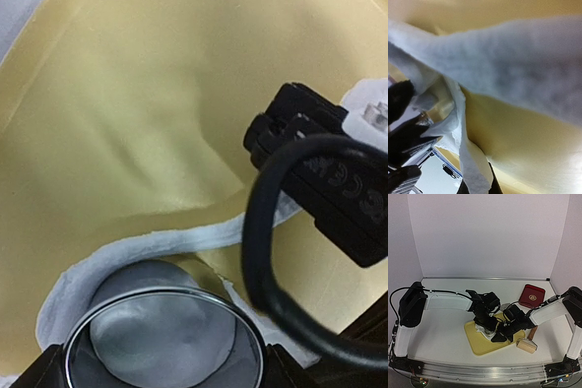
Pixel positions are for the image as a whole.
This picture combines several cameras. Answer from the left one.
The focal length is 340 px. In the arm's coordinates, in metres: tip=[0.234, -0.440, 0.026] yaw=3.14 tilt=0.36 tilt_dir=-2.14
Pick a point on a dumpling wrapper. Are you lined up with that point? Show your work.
Dumpling wrapper: at (156, 340)
Going straight down, the gripper lands at: (162, 336)
Offset right in the picture ≈ -0.002 m
Offset up in the picture ≈ -0.002 m
Picture right, in the arm's axes = (cos(yaw), sin(yaw)) = (cos(3.14), sin(3.14)) = (-1.000, 0.002)
Picture up, in the arm's axes = (-sin(yaw), cos(yaw)) = (-0.002, -1.000)
Move = offset right × picture right + offset up × picture up = -0.002 × (-1.000, 0.002) + (-0.002) × (-0.002, -1.000) = (0.002, 0.002) m
Target = tip + move = (0.234, -0.440) + (0.002, 0.002) = (0.236, -0.438) m
Length of the move = √(0.002² + 0.002²) = 0.003 m
Lined up (within 0.02 m)? 0.003 < 0.02, so yes
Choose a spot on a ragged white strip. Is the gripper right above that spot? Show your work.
Ragged white strip: at (156, 240)
Going straight down, the gripper lands at: (162, 336)
Offset right in the picture ≈ 0.001 m
Offset up in the picture ≈ 0.030 m
Picture right, in the arm's axes = (cos(yaw), sin(yaw)) = (cos(3.14), sin(3.14)) = (-1.000, 0.002)
Picture up, in the arm's axes = (-sin(yaw), cos(yaw)) = (-0.002, -1.000)
Move = offset right × picture right + offset up × picture up = 0.001 × (-1.000, 0.002) + 0.030 × (-0.002, -1.000) = (-0.001, -0.030) m
Target = tip + move = (0.234, -0.440) + (-0.001, -0.030) = (0.233, -0.470) m
Length of the move = √((-0.001)² + (-0.030)²) = 0.030 m
Lined up (within 0.02 m)? 0.030 ≥ 0.02, so no
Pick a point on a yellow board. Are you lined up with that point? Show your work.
Yellow board: at (109, 107)
Going straight down, the gripper lands at: (162, 336)
Offset right in the picture ≈ -0.014 m
Offset up in the picture ≈ 0.076 m
Picture right, in the arm's axes = (cos(yaw), sin(yaw)) = (cos(3.14), sin(3.14)) = (-1.000, 0.002)
Picture up, in the arm's axes = (-sin(yaw), cos(yaw)) = (-0.002, -1.000)
Move = offset right × picture right + offset up × picture up = -0.014 × (-1.000, 0.002) + 0.076 × (-0.002, -1.000) = (0.014, -0.076) m
Target = tip + move = (0.234, -0.440) + (0.014, -0.076) = (0.248, -0.516) m
Length of the move = √(0.014² + (-0.076)²) = 0.077 m
Lined up (within 0.02 m)? 0.077 ≥ 0.02, so no
